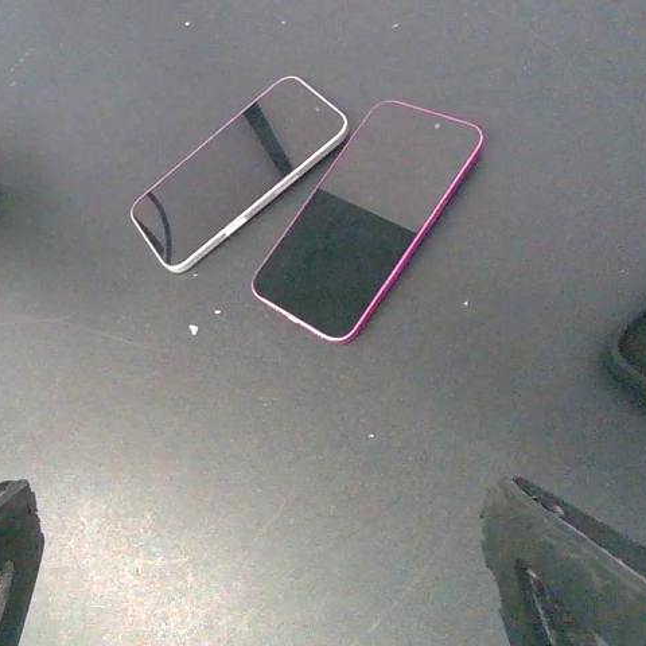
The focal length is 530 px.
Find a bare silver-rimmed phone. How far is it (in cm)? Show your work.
Pixel: (271, 144)
Edge pixels: (148, 246), (325, 98)
Span in pixels = sqrt((325 - 148)^2 + (246 - 98)^2) = 231 px
Physical span ≈ 14.9 cm
Distance from the camera = focal length * physical span / span in pixels = 530 * 14.9 / 231 = 34.2 cm
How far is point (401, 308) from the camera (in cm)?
27.9
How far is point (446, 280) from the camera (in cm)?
27.6
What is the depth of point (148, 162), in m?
0.384
